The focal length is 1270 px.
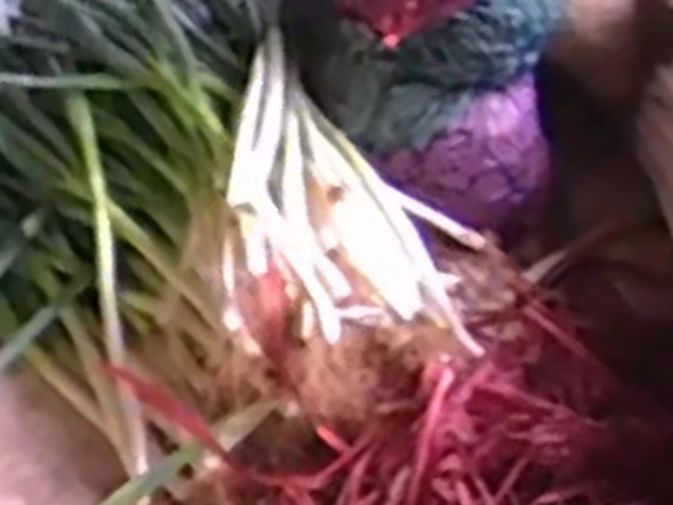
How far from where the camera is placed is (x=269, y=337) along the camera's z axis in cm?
119.2

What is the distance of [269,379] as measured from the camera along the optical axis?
1196 millimetres

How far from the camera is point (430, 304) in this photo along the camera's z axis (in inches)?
51.09

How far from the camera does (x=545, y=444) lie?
1194 millimetres

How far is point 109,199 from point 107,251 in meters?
0.056

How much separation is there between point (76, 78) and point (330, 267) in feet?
1.333

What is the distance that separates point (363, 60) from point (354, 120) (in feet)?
0.240

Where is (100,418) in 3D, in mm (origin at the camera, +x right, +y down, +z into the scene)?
(-234, 162, 1283)

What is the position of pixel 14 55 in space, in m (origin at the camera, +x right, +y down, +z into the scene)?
(-0.379, -0.232, 1.479)

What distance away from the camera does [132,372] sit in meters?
1.241

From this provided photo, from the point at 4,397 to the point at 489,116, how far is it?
596 mm

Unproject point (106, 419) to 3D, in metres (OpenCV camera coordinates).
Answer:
(-0.228, 0.163, 1.279)

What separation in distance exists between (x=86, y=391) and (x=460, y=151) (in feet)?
1.543

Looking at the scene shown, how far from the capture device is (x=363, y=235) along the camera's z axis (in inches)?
50.91

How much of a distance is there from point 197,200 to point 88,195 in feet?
0.451

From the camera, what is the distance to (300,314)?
3.913 feet

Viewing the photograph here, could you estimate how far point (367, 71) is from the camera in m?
1.370

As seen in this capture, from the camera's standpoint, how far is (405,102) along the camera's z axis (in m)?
1.384
